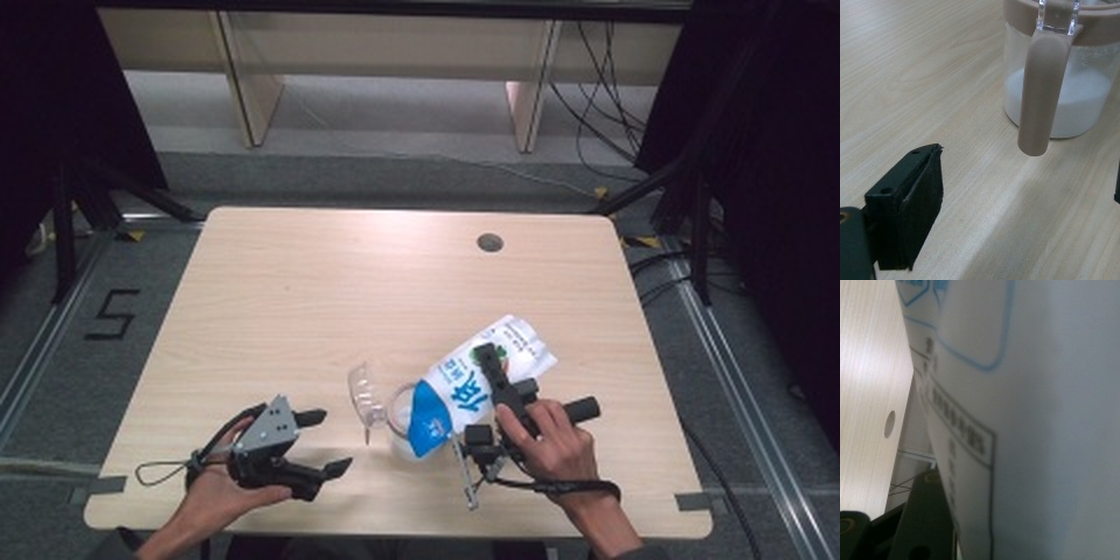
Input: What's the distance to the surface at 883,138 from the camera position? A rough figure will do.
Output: 20cm
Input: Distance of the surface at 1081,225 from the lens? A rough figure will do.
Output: 14cm
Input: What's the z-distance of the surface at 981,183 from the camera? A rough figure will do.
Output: 17cm
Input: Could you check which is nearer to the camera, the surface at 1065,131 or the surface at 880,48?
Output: The surface at 1065,131
